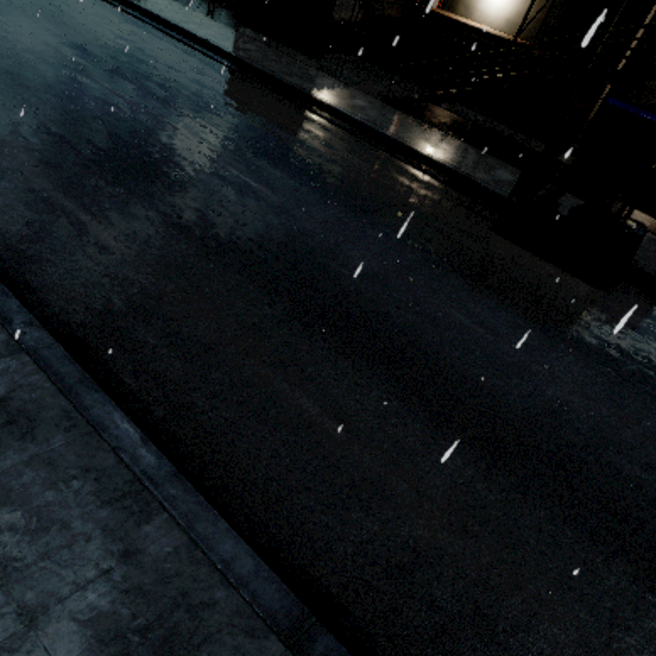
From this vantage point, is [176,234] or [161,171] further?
[161,171]

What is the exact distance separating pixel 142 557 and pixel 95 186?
6.94m

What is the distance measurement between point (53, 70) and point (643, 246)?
14345 mm

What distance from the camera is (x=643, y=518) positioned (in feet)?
20.9

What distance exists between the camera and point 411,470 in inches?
229

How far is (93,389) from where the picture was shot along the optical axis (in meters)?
4.97

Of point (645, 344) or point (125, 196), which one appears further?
point (645, 344)

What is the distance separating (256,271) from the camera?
27.0 feet

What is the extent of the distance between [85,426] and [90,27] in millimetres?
16404

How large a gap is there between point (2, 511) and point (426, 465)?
13.7 feet

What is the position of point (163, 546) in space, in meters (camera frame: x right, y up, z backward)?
(-1.29, -1.71, -3.91)

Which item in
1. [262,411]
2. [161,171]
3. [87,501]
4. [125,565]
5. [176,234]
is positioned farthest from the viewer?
[161,171]

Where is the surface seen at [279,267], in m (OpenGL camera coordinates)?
(-0.79, 0.88, -8.53)

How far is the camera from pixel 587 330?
9.92 metres

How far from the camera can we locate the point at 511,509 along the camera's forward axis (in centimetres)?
581

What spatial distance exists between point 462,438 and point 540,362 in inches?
105

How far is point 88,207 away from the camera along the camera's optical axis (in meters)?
8.31

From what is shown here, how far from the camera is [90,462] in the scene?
4323mm

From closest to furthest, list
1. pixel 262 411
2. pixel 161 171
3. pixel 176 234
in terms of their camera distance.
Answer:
pixel 262 411, pixel 176 234, pixel 161 171

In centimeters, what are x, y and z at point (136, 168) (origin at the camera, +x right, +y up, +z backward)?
(-352, 283, -992)

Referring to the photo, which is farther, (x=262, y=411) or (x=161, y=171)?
(x=161, y=171)

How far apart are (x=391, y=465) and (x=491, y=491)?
1.15 m

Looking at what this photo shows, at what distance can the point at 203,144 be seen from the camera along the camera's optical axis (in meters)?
11.8
